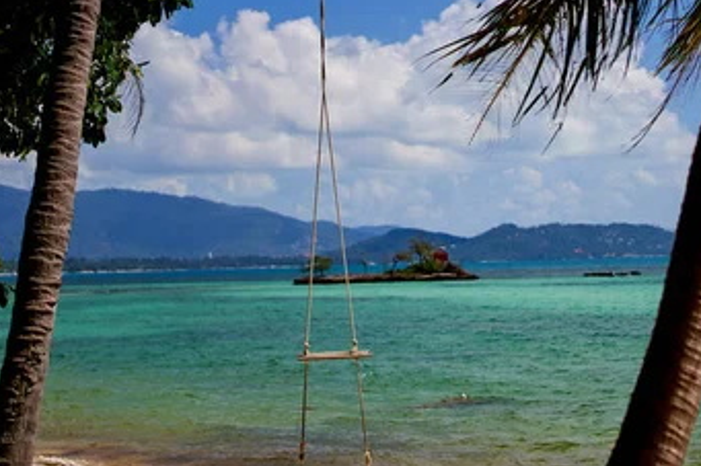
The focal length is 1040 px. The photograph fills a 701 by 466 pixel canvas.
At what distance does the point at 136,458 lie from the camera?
41.2 feet

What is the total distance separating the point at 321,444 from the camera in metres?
13.4

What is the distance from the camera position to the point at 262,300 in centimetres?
6373

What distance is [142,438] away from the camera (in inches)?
559

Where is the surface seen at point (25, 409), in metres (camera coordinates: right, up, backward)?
(-1.48, -0.81, -4.97)

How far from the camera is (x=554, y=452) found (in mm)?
12073

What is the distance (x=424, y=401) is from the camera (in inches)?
687

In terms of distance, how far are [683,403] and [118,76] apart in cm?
435

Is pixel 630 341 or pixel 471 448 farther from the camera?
pixel 630 341

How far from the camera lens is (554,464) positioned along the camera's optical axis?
445 inches

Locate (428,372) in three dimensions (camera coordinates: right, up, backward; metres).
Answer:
(1.65, -2.93, -21.93)

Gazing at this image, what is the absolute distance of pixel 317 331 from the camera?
1458 inches

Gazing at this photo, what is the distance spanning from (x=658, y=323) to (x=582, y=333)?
2996 centimetres

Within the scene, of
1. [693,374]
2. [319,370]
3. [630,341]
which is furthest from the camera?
[630,341]

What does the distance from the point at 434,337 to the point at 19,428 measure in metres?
27.1

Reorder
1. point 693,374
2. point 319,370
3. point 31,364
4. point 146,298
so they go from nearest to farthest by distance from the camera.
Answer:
point 693,374
point 31,364
point 319,370
point 146,298

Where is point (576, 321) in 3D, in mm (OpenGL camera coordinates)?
(8344, -3273, -38025)

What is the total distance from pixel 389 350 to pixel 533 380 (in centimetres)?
897

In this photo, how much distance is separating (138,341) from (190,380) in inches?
483

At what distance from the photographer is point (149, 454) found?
1283 centimetres

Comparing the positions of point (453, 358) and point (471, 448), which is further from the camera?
point (453, 358)

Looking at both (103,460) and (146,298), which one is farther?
(146,298)

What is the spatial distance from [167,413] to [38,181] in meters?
12.0
